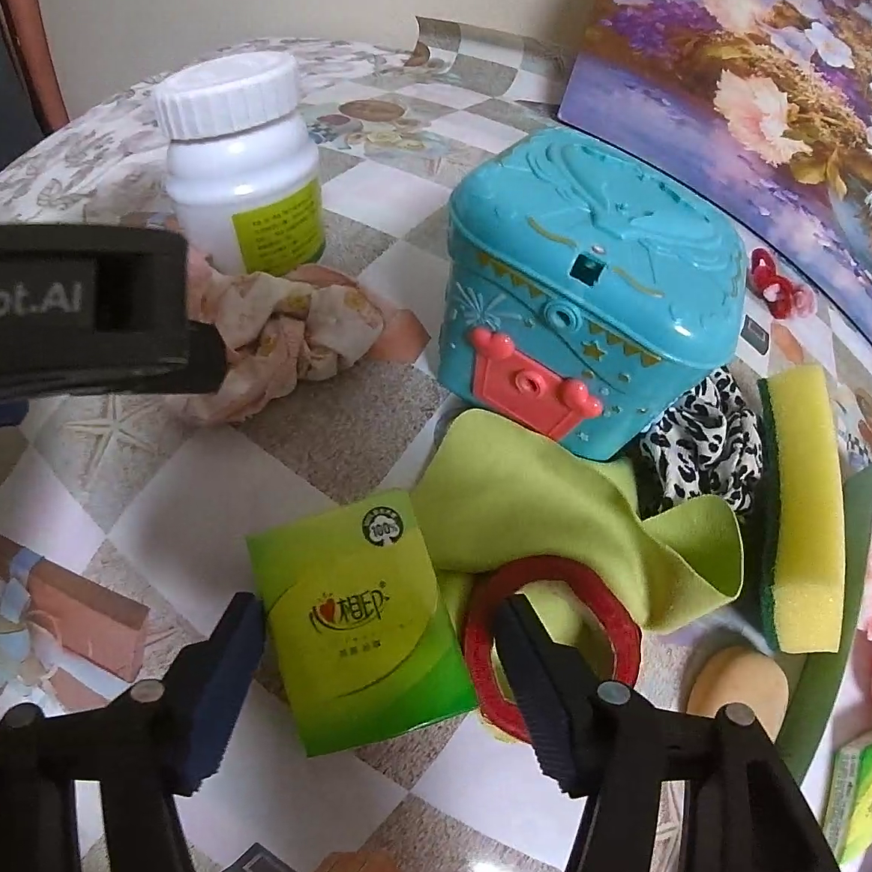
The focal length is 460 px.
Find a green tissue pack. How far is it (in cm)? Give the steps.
Pixel: (358, 634)
Endpoints: (272, 651), (442, 596)
Size in the image = √((442 - 272)² + (651 - 596)²) = 179 px
Physical size ≈ 4.6 cm
Distance from the camera = focal length × physical size / size in the image = 460 × 4.6 / 179 = 11.8 cm
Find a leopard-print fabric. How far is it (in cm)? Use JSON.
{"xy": [703, 445], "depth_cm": 11.9}
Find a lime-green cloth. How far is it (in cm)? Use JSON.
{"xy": [525, 498], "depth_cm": 13.4}
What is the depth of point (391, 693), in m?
0.10
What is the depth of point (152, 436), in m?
0.16
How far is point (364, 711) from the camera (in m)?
0.10
